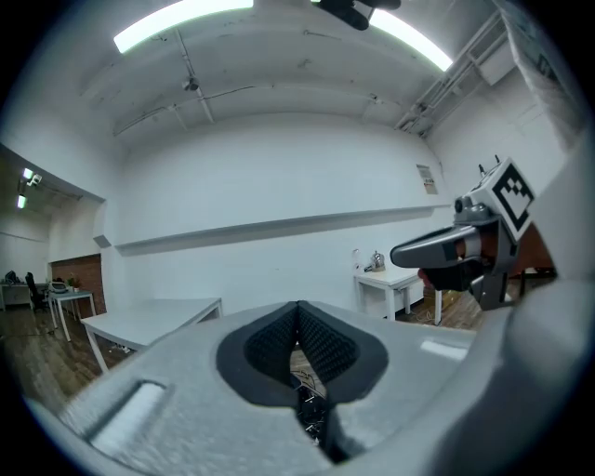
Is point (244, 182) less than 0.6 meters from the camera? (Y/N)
N
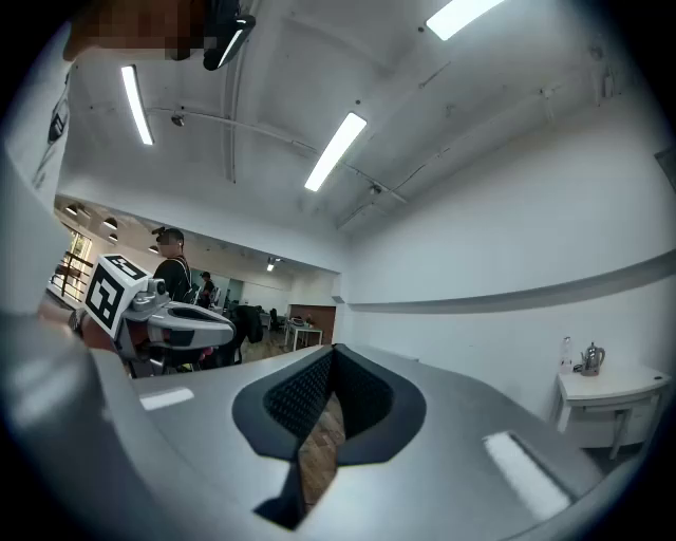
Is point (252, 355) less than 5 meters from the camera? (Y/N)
Y
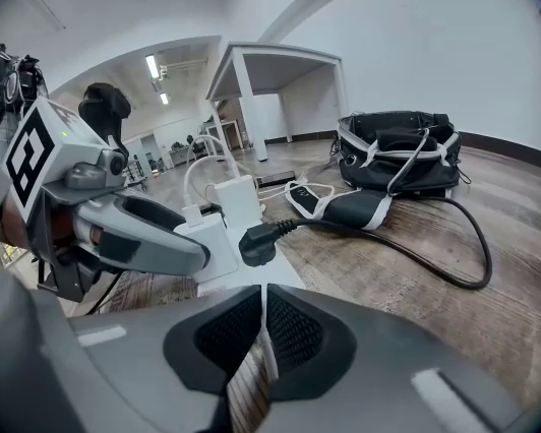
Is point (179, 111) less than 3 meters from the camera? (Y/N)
N
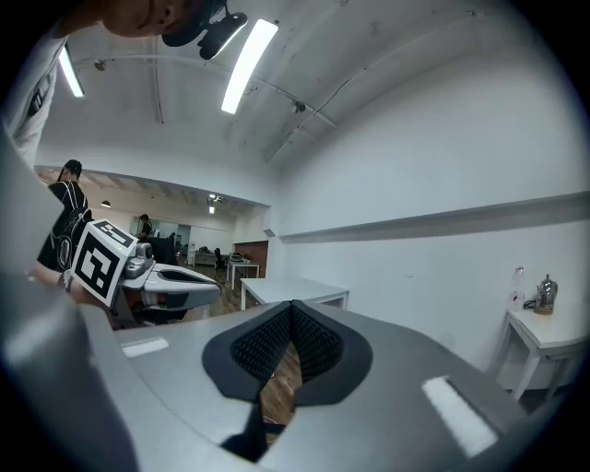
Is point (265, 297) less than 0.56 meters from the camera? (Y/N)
N
